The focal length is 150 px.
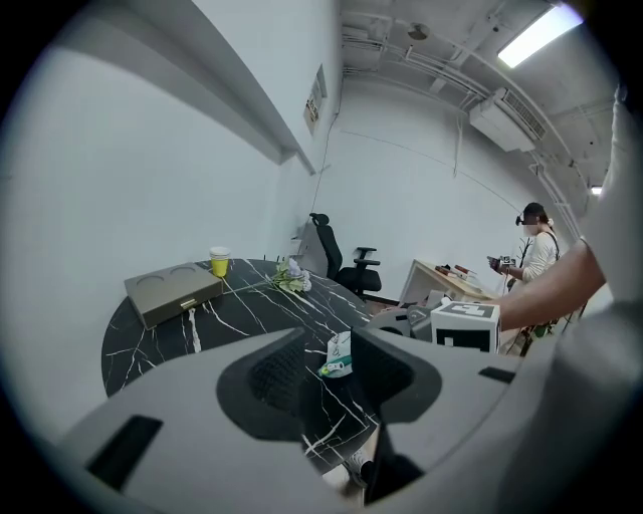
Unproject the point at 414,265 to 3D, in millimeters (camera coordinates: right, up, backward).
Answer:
(1243, -151, -1927)

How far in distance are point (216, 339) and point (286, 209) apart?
1191 mm

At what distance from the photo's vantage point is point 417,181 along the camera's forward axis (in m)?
1.695

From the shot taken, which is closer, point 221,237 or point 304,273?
point 304,273

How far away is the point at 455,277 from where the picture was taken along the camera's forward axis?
141.4 cm

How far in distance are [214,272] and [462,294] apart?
5.573ft

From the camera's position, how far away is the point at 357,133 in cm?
161.2

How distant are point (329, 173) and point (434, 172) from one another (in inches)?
56.89

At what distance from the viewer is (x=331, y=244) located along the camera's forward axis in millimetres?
1698

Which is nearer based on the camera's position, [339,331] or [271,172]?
[339,331]

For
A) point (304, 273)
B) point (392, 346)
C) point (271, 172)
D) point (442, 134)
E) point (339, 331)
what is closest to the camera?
point (392, 346)

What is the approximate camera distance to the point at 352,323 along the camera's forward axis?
44.3 centimetres

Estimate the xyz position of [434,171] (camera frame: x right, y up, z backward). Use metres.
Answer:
(1.486, 1.139, -1.638)

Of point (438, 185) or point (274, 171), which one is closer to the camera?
point (274, 171)

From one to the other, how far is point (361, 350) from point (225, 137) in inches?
33.58

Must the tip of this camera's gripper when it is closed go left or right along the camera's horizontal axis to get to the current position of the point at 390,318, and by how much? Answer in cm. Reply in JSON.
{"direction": "right", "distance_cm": 8.0}

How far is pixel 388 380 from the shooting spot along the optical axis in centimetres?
5.7

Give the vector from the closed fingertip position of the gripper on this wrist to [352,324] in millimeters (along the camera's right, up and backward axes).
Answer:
(75, -163, -328)

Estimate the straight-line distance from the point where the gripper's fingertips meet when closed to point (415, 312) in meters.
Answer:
0.113

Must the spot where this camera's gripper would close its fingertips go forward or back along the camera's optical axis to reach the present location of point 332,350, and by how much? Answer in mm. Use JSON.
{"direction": "forward", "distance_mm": 180}

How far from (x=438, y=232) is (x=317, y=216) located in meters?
1.681

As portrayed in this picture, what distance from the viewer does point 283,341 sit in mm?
77

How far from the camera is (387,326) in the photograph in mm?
186

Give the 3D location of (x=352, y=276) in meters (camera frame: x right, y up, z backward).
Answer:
(0.303, -0.245, -1.666)

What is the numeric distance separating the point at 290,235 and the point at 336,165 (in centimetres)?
105.3

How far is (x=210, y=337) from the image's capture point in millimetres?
261

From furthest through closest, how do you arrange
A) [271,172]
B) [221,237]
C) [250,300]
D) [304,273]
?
1. [271,172]
2. [221,237]
3. [304,273]
4. [250,300]
